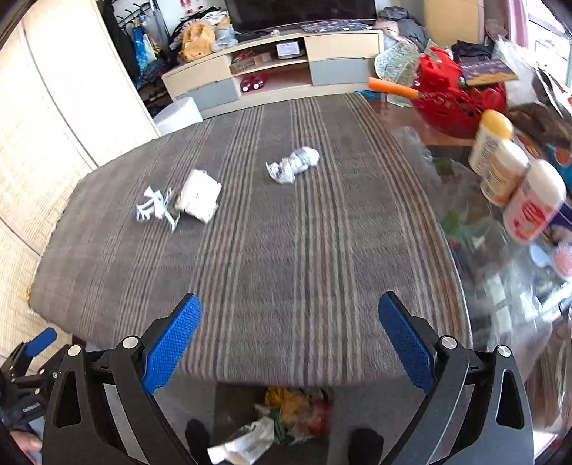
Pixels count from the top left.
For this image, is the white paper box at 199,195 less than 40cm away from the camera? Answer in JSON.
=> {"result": true}
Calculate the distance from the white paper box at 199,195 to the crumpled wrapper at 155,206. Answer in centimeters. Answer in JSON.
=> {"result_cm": 8}
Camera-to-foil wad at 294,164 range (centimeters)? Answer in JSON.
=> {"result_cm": 30}
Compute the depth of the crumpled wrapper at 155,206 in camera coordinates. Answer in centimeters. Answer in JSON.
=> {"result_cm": 30}
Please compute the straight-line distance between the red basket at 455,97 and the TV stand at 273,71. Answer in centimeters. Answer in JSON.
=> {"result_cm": 164}
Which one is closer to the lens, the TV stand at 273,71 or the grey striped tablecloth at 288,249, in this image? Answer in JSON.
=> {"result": "grey striped tablecloth"}
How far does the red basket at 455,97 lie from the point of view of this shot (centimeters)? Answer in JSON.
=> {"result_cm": 23}
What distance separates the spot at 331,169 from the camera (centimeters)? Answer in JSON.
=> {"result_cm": 31}
